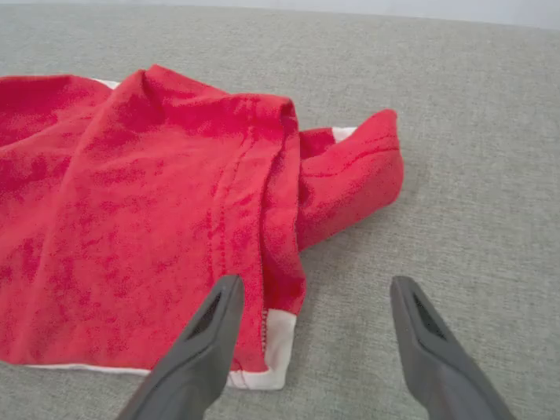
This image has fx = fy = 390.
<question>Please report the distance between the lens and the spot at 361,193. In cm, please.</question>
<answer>17.0 centimeters</answer>
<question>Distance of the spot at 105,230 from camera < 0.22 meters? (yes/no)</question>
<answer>yes</answer>
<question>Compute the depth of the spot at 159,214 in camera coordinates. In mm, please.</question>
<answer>169 millimeters</answer>
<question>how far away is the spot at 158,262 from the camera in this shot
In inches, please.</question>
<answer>6.3 inches</answer>
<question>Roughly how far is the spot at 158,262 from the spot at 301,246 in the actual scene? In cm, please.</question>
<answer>5.9 centimeters</answer>
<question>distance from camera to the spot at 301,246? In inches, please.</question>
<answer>6.6 inches</answer>
